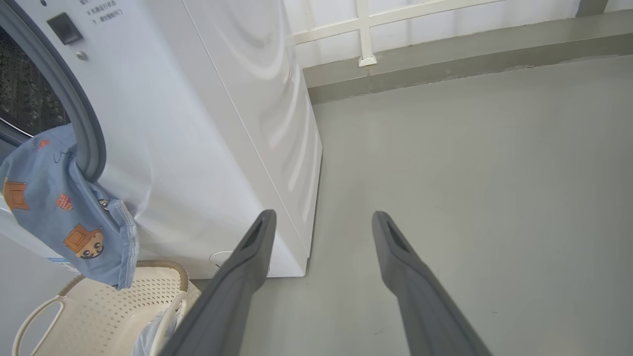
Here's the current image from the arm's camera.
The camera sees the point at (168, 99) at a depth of 21.1 cm.
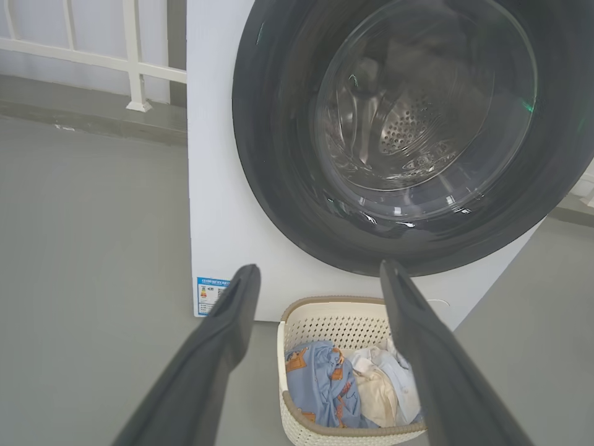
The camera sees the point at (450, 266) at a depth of 48.8 cm.
